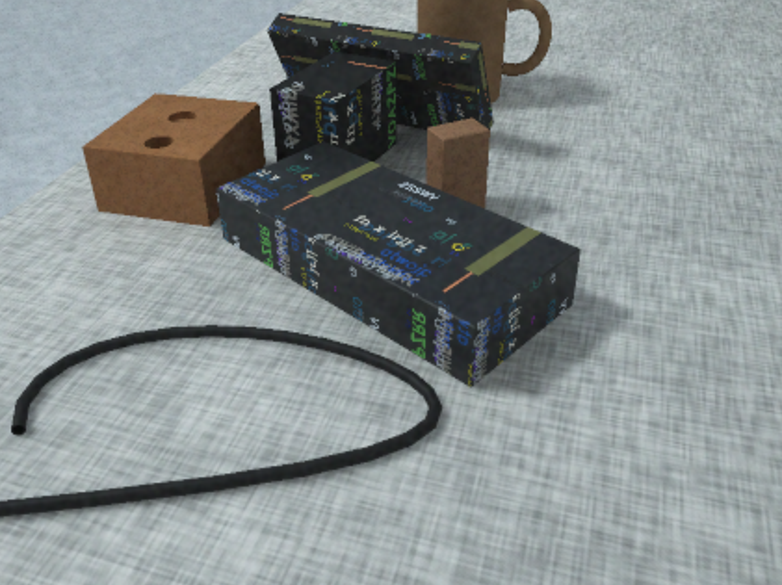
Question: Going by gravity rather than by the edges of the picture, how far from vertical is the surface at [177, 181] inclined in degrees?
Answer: 0

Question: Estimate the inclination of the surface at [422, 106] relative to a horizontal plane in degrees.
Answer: 65

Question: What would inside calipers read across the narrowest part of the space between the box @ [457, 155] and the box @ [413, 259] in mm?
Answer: 20

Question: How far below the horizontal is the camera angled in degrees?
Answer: 36

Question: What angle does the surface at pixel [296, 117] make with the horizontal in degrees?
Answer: 90

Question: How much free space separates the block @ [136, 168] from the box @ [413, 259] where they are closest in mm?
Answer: 19

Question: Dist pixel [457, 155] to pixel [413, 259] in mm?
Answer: 104

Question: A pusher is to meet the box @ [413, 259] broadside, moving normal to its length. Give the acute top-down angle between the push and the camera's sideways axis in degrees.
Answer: 46

